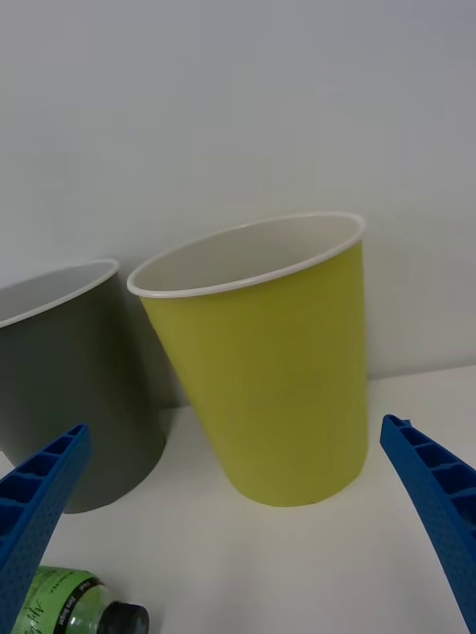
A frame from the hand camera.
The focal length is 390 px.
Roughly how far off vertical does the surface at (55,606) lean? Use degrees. about 68°
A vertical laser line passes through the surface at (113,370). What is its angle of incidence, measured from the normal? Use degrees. about 83°
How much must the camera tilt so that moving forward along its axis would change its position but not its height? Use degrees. about 22°
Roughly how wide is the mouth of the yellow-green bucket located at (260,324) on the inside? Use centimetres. about 19.5 centimetres
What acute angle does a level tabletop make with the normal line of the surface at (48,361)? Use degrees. about 9°
